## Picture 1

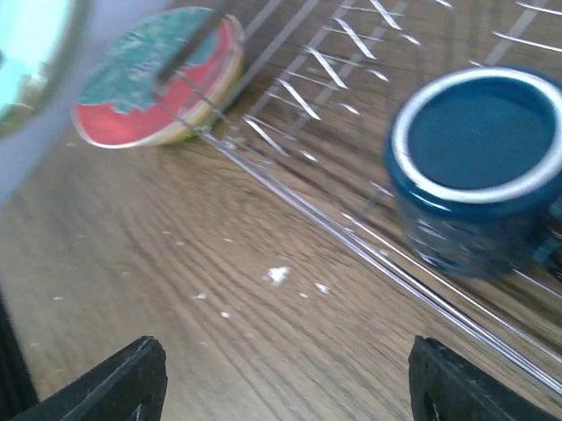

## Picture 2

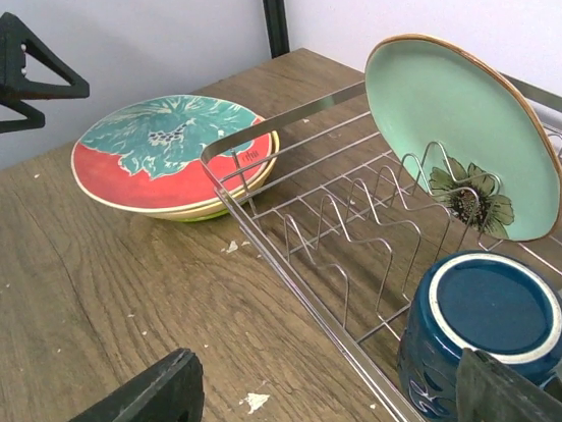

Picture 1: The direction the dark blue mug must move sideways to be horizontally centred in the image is left.
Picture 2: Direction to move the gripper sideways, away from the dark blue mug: left.
